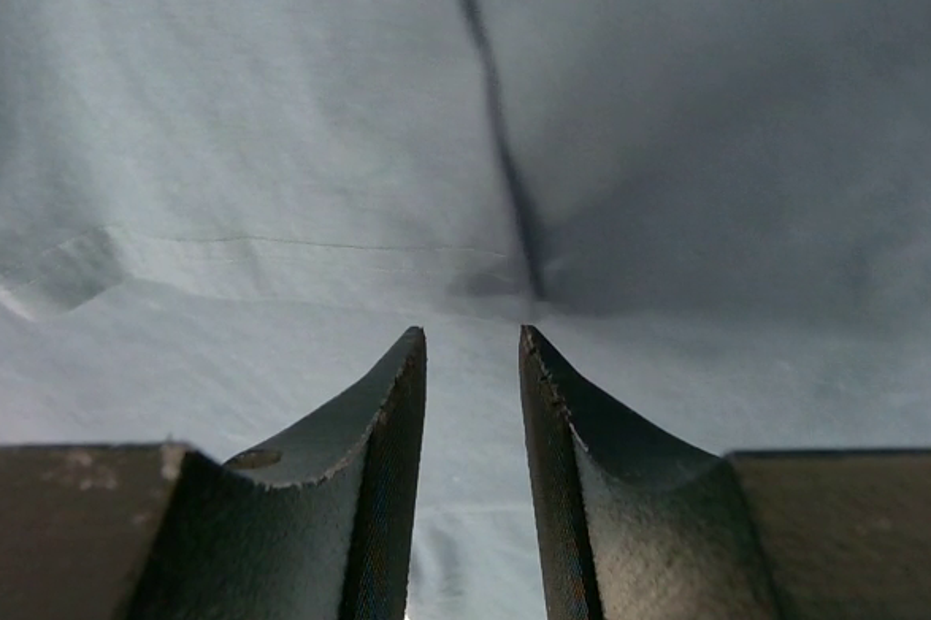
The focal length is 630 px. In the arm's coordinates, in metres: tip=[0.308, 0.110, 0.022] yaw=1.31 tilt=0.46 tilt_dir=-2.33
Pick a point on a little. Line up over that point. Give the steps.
Little: pixel (471, 335)
Spot straight below the gripper: (491, 303)
Gap right in the image ≈ -0.006 m
Gap up in the image ≈ -0.014 m
Image right, in the arm's axes = (cos(yaw), sin(yaw)) = (cos(1.31), sin(1.31)) = (0.258, 0.966)
Image up, in the arm's axes = (-sin(yaw), cos(yaw)) = (-0.966, 0.258)
Move = gap right × image right + gap up × image up = -0.006 × (0.258, 0.966) + (-0.014) × (-0.966, 0.258) = (0.012, -0.009) m
New position = tip + move = (0.308, 0.110) + (0.012, -0.009) = (0.320, 0.101) m
Distance to move = √(0.012² + (-0.009)²) = 0.015 m
Lined up before the move (within 0.02 m)? 0.015 < 0.02, so yes
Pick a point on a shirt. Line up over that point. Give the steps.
Shirt: pixel (484, 102)
Spot straight below the gripper: (491, 303)
Gap right in the image ≈ -0.002 m
Gap up in the image ≈ 0.054 m
Image right, in the arm's axes = (cos(yaw), sin(yaw)) = (cos(1.31), sin(1.31)) = (0.258, 0.966)
Image up, in the arm's axes = (-sin(yaw), cos(yaw)) = (-0.966, 0.258)
Move = gap right × image right + gap up × image up = -0.002 × (0.258, 0.966) + 0.054 × (-0.966, 0.258) = (-0.053, 0.012) m
New position = tip + move = (0.308, 0.110) + (-0.053, 0.012) = (0.255, 0.122) m
Distance to move = √((-0.053)² + 0.012²) = 0.054 m
Lined up before the move (within 0.02 m)? 0.054 ≥ 0.02, so no
